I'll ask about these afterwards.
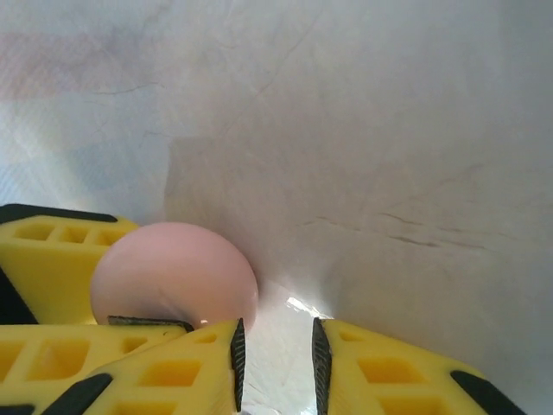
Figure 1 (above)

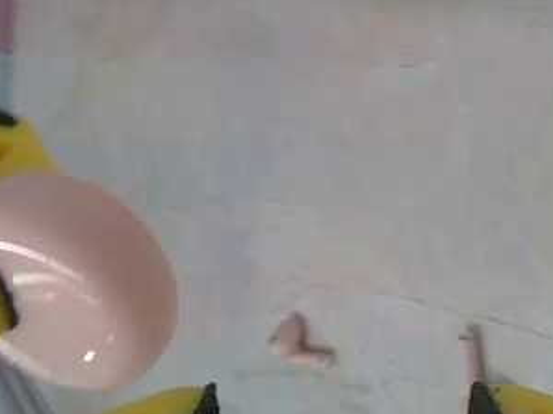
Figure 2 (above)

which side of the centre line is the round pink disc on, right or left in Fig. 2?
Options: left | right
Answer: left
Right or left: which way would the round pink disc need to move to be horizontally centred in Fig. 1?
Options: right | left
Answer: right
